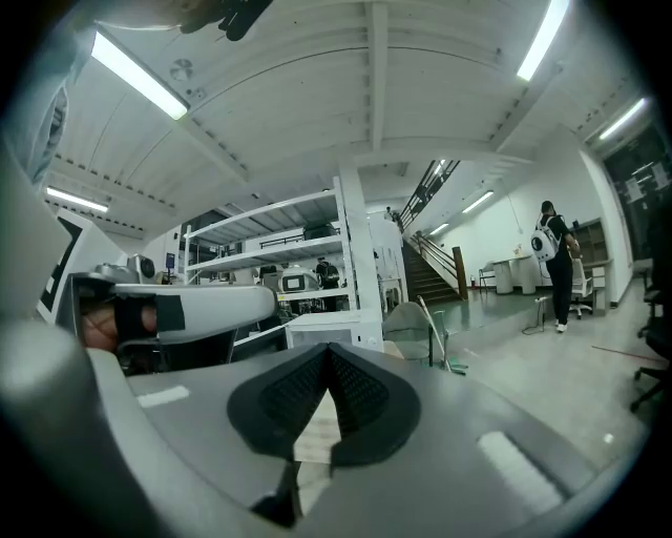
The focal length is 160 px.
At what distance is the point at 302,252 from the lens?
160.7 centimetres

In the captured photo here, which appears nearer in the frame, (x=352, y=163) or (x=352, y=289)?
(x=352, y=289)

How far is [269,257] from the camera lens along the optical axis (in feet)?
5.35

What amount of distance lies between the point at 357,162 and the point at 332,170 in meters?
0.35

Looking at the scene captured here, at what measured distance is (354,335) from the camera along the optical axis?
61.4 cm

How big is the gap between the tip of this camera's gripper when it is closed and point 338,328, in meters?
0.56

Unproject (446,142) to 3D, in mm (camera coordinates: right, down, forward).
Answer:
(1568, -1744, 1593)

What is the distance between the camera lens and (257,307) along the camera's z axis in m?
0.10

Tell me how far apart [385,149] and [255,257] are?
2.03m

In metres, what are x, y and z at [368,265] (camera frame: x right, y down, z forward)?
(0.341, -0.023, 1.575)

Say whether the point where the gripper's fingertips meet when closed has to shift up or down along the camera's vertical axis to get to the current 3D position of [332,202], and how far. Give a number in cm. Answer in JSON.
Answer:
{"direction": "up", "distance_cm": 67.9}

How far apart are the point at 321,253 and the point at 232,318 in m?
1.70

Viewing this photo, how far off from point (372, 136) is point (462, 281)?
3435mm

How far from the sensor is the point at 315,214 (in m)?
1.68

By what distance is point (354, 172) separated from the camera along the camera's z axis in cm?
172.5

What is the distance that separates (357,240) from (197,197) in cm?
294.4

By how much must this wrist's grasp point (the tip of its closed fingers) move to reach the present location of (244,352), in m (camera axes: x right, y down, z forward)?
(-0.285, 0.223, 0.336)

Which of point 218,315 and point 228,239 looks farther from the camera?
point 228,239

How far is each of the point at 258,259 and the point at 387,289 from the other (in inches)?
115.18

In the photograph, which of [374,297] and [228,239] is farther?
[228,239]

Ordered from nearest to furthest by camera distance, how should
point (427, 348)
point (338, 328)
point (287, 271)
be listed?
point (338, 328), point (427, 348), point (287, 271)

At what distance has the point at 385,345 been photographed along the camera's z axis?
884 millimetres

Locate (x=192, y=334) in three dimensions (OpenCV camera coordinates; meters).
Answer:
(-0.080, 0.038, 0.068)

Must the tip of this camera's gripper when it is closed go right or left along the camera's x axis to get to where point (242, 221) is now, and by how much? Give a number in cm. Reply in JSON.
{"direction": "left", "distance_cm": 95.6}

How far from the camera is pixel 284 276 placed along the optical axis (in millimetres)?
1461

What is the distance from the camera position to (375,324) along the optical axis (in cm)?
57.2

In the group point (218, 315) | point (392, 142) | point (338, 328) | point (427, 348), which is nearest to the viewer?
point (218, 315)
